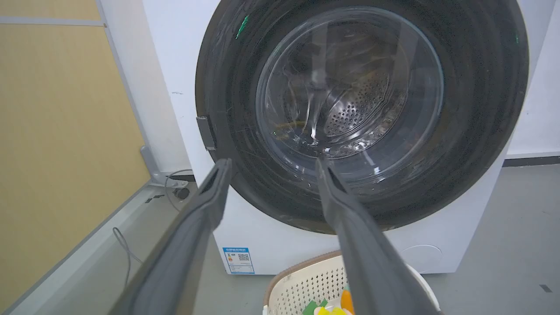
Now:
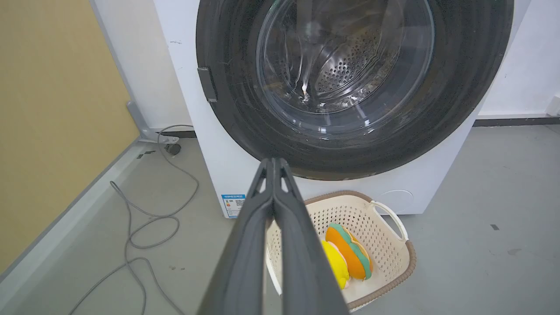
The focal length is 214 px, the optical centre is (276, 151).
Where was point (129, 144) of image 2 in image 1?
[139, 188]
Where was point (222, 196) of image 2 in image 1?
[223, 249]
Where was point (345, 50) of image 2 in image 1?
[353, 94]
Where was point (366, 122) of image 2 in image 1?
[376, 170]
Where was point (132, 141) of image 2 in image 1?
[142, 186]
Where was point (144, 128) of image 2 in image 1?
[155, 172]
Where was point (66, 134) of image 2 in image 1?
[76, 179]
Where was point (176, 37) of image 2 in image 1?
[179, 88]
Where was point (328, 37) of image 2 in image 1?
[334, 83]
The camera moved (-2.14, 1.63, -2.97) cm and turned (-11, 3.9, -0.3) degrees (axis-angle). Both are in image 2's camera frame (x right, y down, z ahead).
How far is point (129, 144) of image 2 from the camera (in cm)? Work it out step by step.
Same point in image 1: (139, 188)
Lens distortion: small
With the camera's turn undone = (139, 188) rotated by (11, -3.9, 0.3) degrees = (120, 147)
Shift in x = 120 − 129 = -9 px, too small to triangulate
Estimated depth ≈ 98.6 cm
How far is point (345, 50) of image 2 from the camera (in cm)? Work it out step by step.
Same point in image 1: (353, 94)
Lens distortion: small
With the camera's turn undone = (353, 94) rotated by (11, -3.9, 0.3) degrees = (342, 49)
Shift in x = 342 − 345 = -3 px, too small to triangulate
Estimated depth ≈ 40.5 cm
